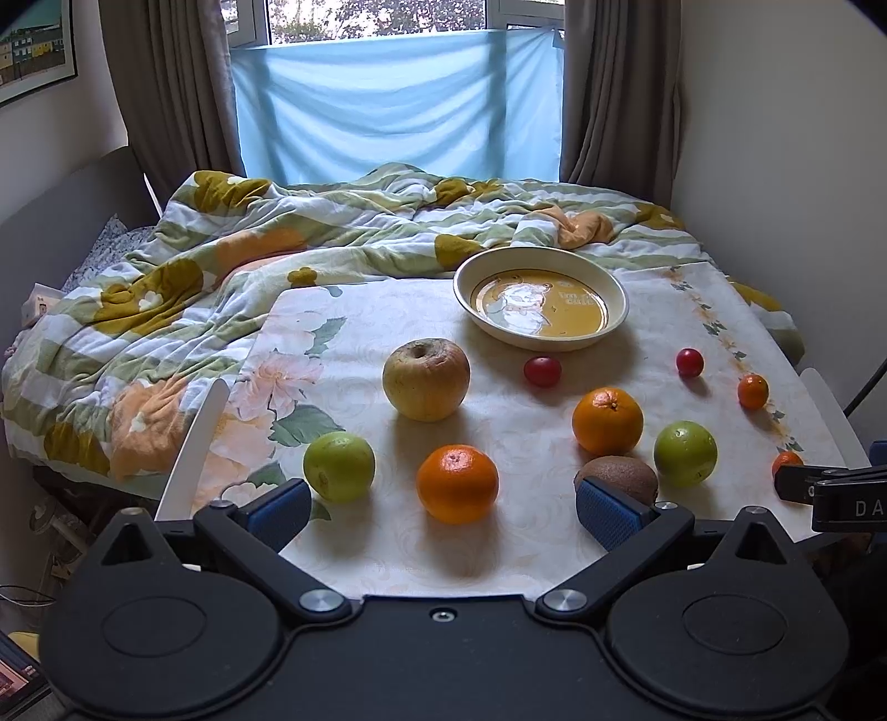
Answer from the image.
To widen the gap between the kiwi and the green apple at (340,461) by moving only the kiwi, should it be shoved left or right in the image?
right
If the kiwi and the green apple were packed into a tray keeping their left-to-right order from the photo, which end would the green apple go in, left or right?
left
